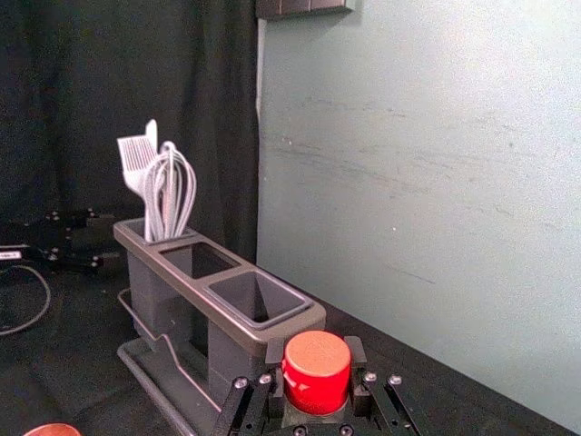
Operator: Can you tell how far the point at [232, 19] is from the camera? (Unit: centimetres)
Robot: 88.6 cm
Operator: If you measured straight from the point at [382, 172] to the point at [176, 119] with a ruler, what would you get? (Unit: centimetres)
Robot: 53.0 cm
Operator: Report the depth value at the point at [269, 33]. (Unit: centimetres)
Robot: 91.5 cm
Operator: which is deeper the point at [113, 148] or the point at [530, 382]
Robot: the point at [113, 148]
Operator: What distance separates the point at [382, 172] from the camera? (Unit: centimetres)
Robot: 77.9 cm
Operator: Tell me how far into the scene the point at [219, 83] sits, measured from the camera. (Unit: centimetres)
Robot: 92.8 cm
